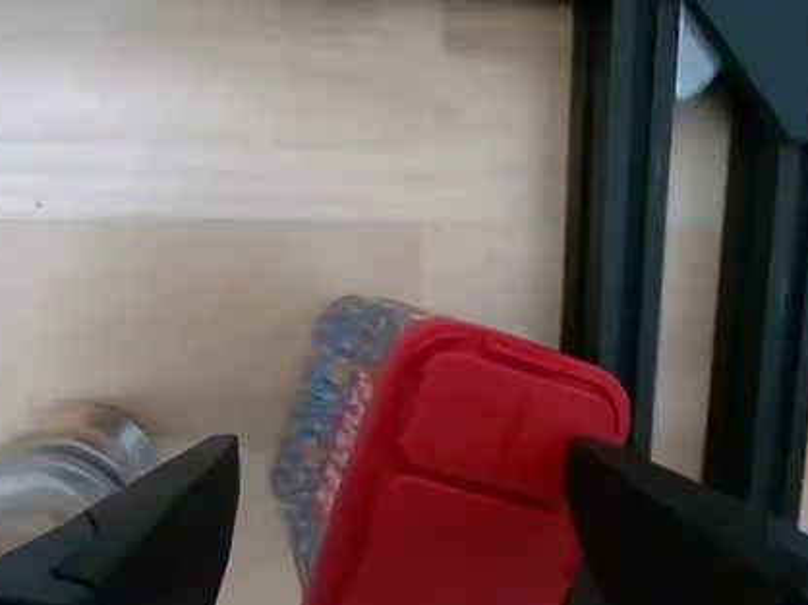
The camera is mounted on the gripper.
Does the black frame rail near (791, 41) fall inside the left half of the frame?
Options: yes | no
=> no
With only rightward moves allowed in the camera's view, which of the black frame rail near (791, 41) or the lid near (447, 563) should be moved to close the gap between them?
Options: the black frame rail | the lid
=> the lid
